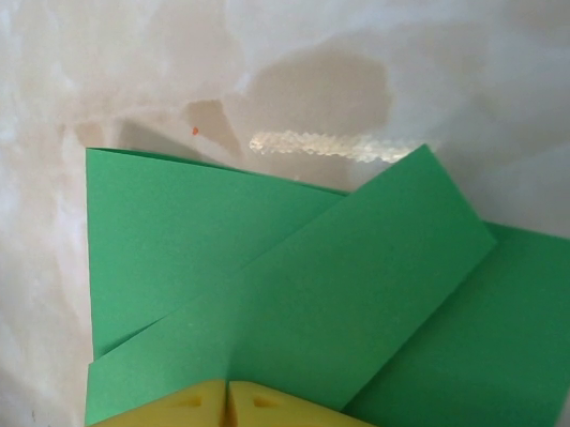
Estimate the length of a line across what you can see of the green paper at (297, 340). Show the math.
Physical size: about 3.0 cm
Endpoints: (247, 265), (340, 406)
Size in pixels = sqrt((340 - 247)^2 + (406 - 265)^2) = 169 px
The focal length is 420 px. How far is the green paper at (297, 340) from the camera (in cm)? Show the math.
Depth = focal length * physical size / size in pixels = 420 * 3.0 / 169 = 7.5 cm
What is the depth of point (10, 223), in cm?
13.1
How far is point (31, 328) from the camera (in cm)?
13.6
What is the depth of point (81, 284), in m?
0.12
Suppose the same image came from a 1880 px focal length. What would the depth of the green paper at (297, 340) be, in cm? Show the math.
Depth = focal length * physical size / size in pixels = 1880 * 3.0 / 169 = 33.4 cm
